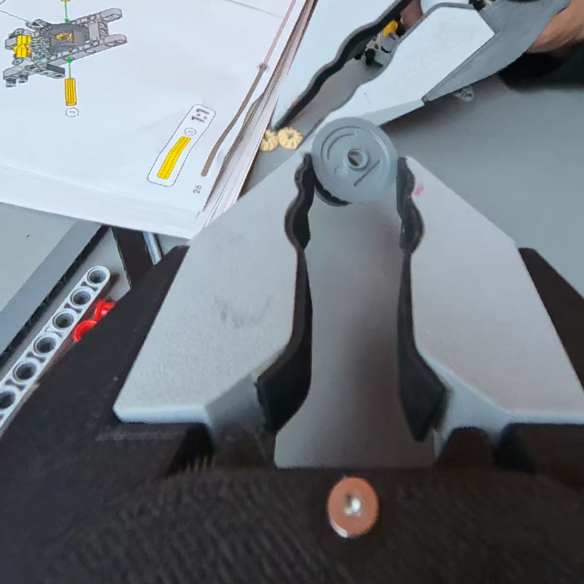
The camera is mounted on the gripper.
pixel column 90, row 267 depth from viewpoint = 167 millimetres
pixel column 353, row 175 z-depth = 132 millimetres
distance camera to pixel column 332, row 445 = 165 millimetres
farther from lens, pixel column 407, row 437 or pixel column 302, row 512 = pixel column 407, row 437
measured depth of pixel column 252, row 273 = 91 millimetres
